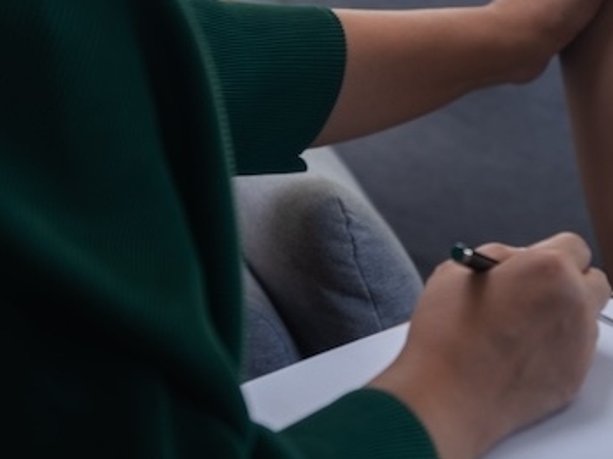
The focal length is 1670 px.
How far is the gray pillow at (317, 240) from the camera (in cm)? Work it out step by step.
Edges: (307, 152), (376, 332)
Actual span: about 14.2 cm
Span in pixels = sqrt((376 - 307)^2 + (332 - 152)^2) = 193 px
Depth = focal length * actual span / span in pixels = 1670 * 14.2 / 193 = 122.9 cm
